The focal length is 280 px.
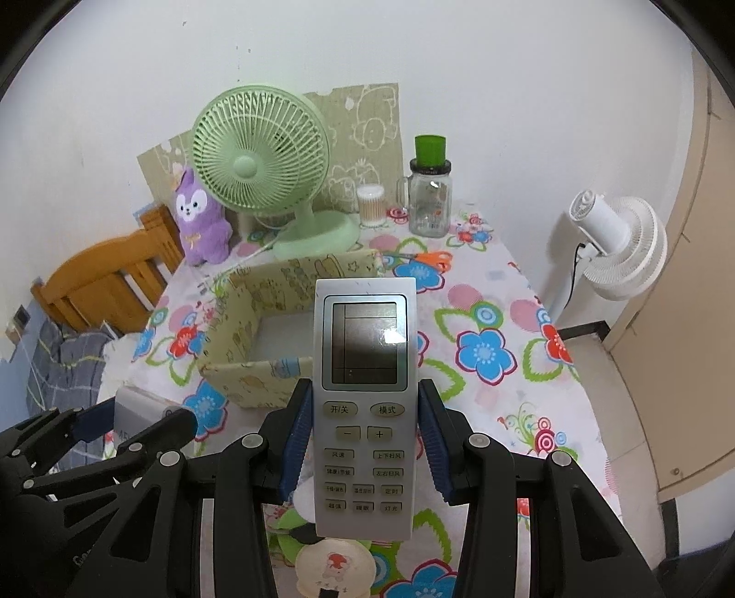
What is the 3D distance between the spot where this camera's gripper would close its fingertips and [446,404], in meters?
0.20

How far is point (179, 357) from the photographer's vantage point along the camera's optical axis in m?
0.39

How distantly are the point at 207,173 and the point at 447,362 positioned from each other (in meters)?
0.43

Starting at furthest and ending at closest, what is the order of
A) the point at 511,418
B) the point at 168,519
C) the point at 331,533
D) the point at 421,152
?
1. the point at 421,152
2. the point at 511,418
3. the point at 331,533
4. the point at 168,519

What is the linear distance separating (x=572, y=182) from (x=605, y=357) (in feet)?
3.16

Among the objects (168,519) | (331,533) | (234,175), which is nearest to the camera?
(168,519)

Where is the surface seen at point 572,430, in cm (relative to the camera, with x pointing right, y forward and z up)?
(24.2, 24.4, -13.5)

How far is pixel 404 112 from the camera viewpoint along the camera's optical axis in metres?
0.45

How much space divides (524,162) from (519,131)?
0.273ft

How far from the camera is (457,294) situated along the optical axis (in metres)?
0.41

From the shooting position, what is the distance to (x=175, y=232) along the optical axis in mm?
573

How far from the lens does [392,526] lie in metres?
0.09

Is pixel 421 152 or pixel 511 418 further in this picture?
pixel 421 152

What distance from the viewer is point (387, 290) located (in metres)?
0.12

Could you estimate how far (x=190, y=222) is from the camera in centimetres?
48.1

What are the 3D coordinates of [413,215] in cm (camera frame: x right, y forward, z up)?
(8.7, 49.3, 18.1)

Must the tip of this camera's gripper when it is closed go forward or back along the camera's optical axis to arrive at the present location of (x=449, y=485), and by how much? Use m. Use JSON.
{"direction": "back", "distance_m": 0.067}

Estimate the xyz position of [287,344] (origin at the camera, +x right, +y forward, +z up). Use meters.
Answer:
(-0.105, 0.369, -0.040)

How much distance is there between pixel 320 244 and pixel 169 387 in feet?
1.19

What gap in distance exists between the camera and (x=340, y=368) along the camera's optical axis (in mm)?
114

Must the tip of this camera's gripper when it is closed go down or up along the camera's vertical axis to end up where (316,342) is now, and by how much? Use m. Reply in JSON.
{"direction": "up", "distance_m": 0.025}

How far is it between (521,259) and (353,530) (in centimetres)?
84.8

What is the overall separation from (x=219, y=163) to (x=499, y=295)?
45.1 cm

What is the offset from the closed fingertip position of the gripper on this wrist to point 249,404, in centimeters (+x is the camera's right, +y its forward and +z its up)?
(-13.9, 17.5, -6.9)

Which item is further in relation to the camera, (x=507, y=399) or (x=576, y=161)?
(x=576, y=161)

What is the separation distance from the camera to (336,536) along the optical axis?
94 mm

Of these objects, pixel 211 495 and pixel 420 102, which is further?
pixel 420 102
